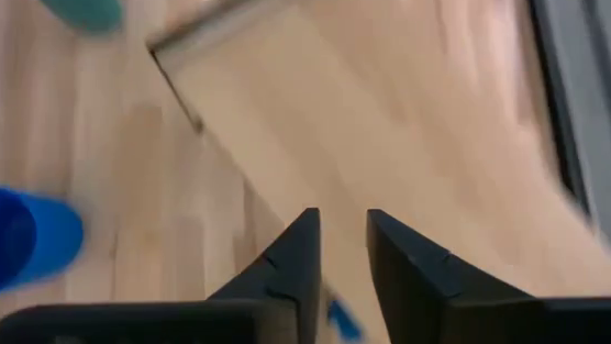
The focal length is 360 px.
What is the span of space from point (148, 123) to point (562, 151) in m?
0.53

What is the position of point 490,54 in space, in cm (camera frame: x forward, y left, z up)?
(46.5, -25.0, 15.8)

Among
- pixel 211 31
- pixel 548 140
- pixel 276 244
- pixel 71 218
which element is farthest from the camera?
pixel 548 140

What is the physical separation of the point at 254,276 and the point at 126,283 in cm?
35.6

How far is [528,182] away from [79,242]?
1.367 feet

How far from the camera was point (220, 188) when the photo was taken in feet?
1.28

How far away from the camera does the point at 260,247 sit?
15.23 inches

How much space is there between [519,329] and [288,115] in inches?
9.39

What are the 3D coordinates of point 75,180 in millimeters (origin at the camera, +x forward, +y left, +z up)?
(369, 234, -9)

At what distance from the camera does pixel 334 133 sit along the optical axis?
27.0cm

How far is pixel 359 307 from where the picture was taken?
25.3cm

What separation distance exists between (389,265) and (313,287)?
19 mm

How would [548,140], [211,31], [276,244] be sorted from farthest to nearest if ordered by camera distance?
[548,140], [211,31], [276,244]

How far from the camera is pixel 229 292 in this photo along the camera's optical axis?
61 millimetres

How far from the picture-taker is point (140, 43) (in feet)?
1.31

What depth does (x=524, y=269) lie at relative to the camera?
0.27 m

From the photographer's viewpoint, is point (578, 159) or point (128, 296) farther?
point (578, 159)

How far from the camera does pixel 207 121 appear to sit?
0.26 metres

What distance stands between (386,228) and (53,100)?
1.370 feet

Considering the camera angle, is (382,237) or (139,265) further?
(139,265)

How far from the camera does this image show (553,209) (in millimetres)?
283

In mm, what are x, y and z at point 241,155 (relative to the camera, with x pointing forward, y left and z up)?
(258, 46, 12)

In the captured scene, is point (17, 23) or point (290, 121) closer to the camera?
point (290, 121)
